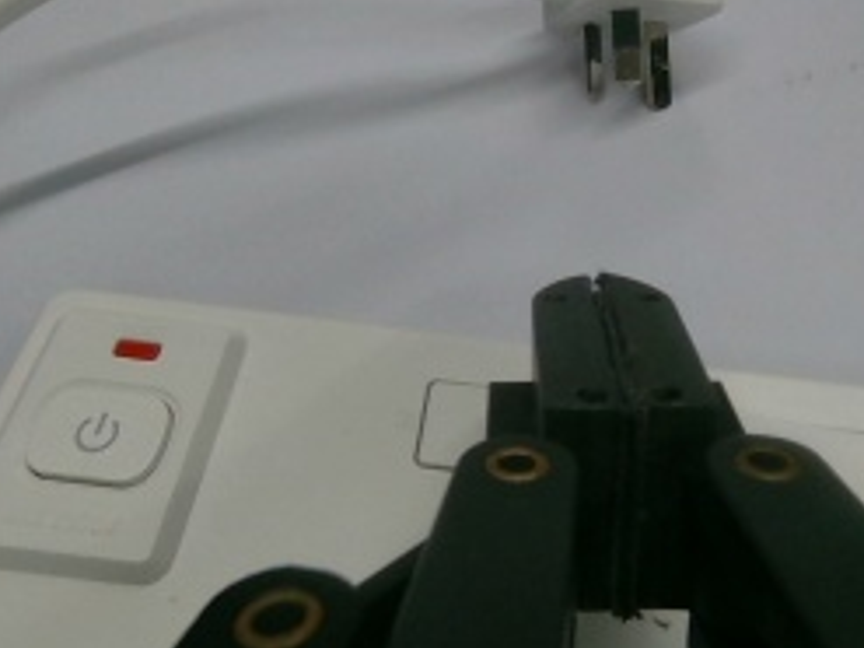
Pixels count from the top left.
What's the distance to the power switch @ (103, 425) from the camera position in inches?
4.1 inches
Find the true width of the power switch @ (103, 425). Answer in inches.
0.7 inches
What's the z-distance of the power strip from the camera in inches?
4.2 inches
